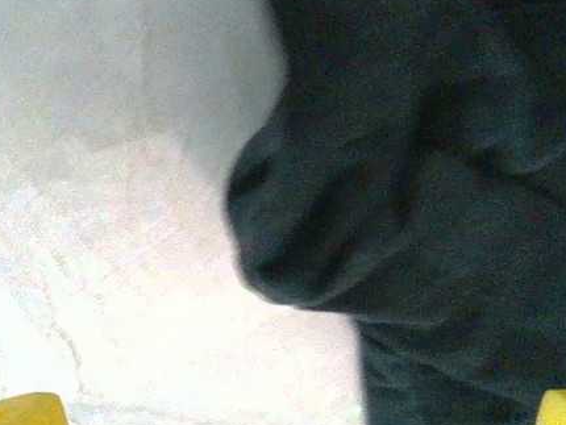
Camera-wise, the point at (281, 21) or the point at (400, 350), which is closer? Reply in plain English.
The point at (281, 21) is nearer.
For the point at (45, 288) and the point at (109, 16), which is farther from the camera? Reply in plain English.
The point at (45, 288) is farther.
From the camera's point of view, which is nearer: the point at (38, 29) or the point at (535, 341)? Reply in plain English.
Looks like the point at (38, 29).
